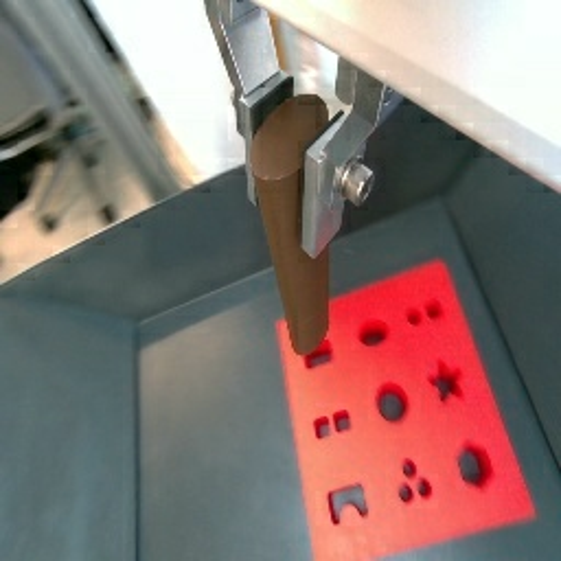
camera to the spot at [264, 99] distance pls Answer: 125 mm.
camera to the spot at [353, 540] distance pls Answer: 372 mm.
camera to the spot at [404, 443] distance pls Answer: 391 mm.
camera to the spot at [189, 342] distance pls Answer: 555 mm.
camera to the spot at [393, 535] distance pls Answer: 365 mm.
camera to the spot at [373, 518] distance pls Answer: 374 mm.
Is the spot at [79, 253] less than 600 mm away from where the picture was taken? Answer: Yes.
